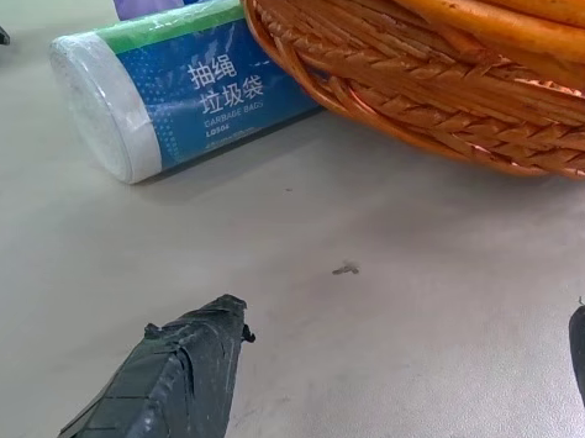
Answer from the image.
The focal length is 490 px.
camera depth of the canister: 18 centimeters
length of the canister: 8 centimeters
